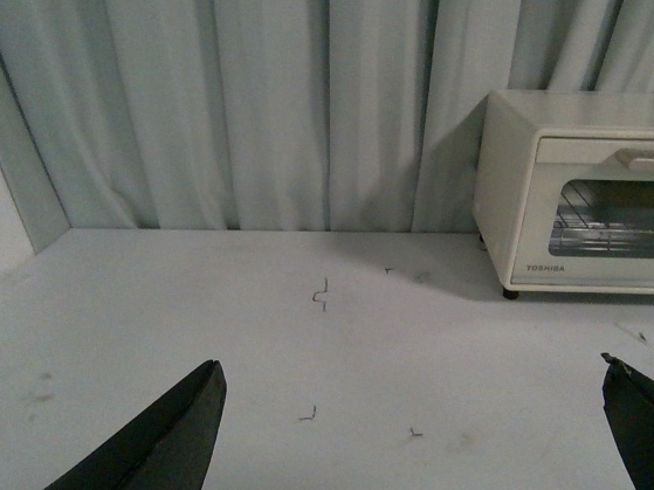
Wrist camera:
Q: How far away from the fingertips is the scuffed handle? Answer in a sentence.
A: Distance from the claw tips to the scuffed handle is estimated at 16.5 inches.
